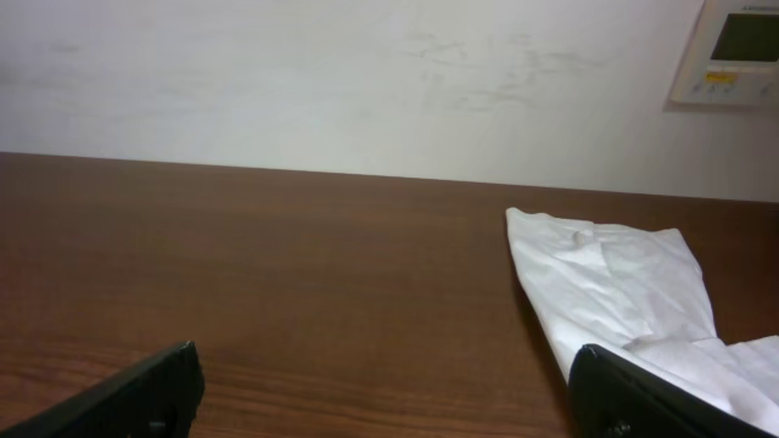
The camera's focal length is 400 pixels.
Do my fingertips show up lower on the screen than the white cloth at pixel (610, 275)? yes
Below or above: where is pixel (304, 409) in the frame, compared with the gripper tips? below
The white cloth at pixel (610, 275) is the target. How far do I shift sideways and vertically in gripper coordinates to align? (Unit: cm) right by 23.4 cm / down by 15.6 cm
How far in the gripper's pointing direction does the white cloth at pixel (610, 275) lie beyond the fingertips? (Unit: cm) 28.1 cm
